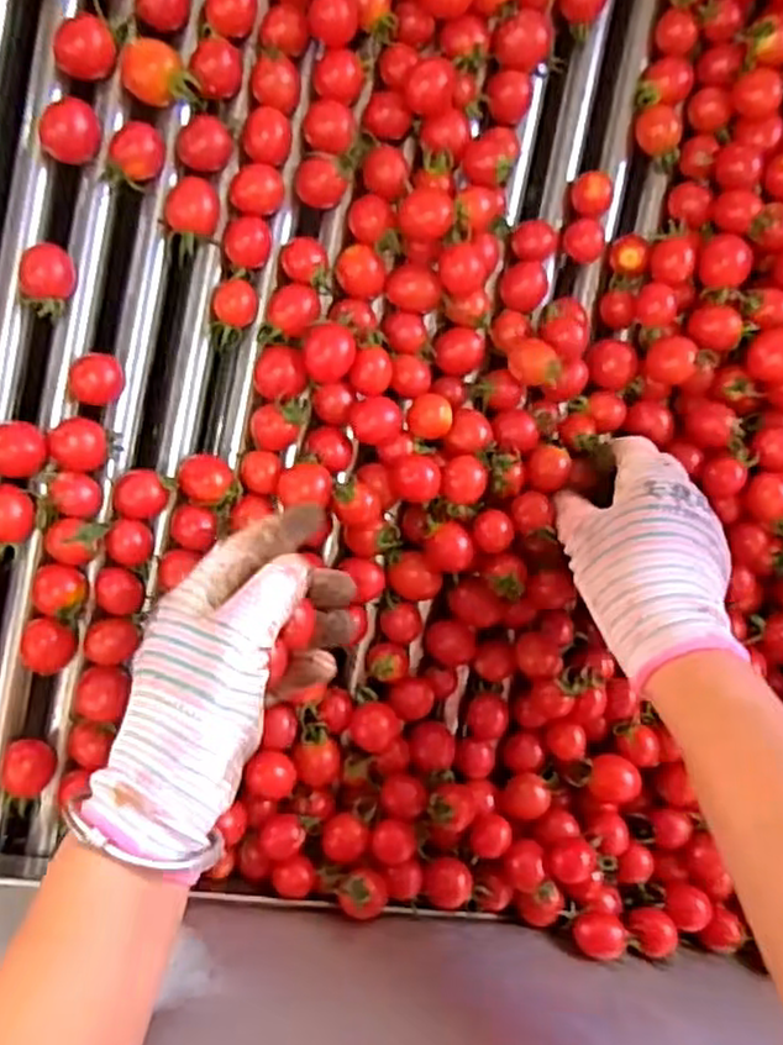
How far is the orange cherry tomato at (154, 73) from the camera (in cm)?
43.5
